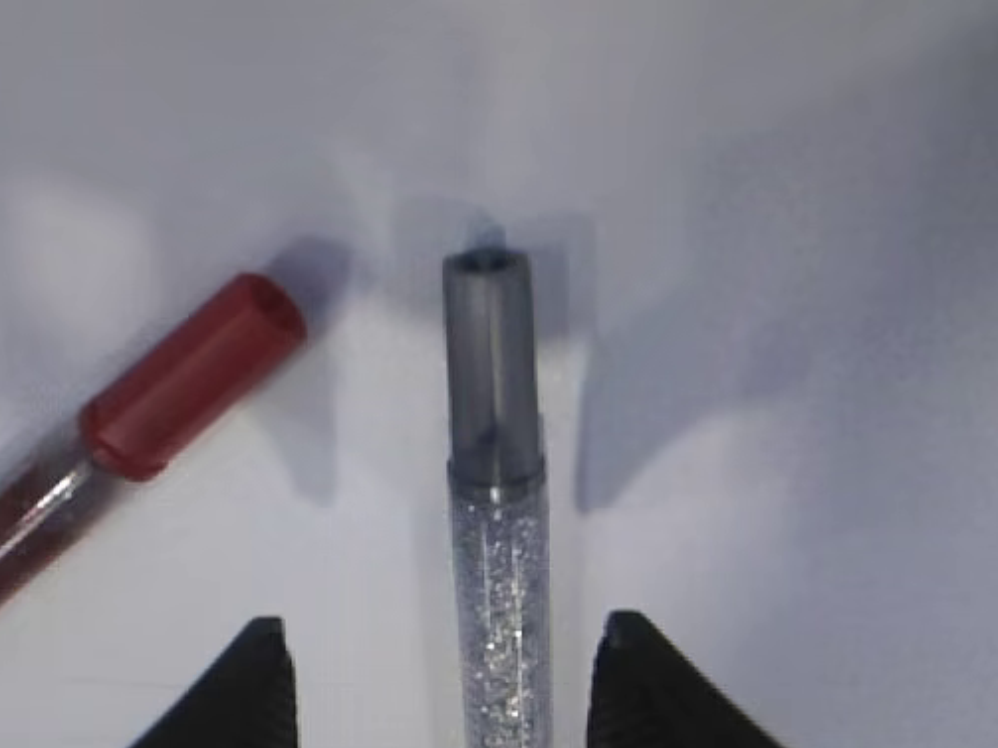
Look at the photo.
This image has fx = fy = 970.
<question>how far r the fingers from the silver glitter glue tube
(Unit: m)</question>
<answer>0.029 m</answer>
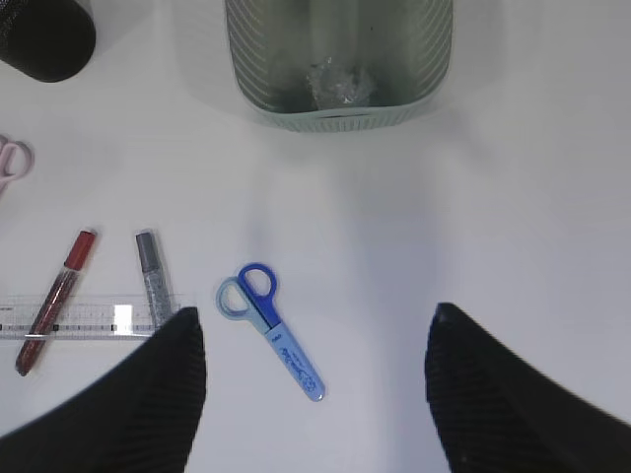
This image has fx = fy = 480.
<question>how far r the fingers from the basket at column 295, row 115
(Unit: m)</question>
<answer>0.222 m</answer>
